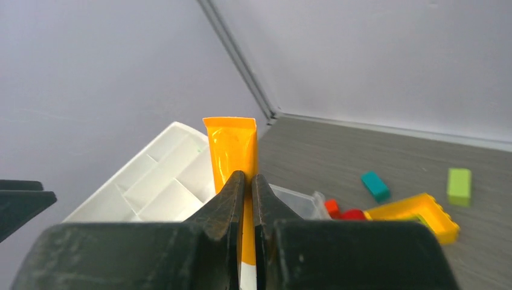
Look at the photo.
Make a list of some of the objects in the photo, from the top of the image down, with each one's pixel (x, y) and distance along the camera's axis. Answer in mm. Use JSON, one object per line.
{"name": "white compartment tray", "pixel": [169, 179], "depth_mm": 382}
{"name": "lime green block", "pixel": [459, 187], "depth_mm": 376}
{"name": "teal block", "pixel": [380, 192], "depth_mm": 433}
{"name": "red block", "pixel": [331, 206], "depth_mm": 455}
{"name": "yellow tray", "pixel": [422, 207], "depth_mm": 385}
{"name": "red block", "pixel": [351, 214], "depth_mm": 438}
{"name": "lime green block", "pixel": [418, 218], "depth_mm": 381}

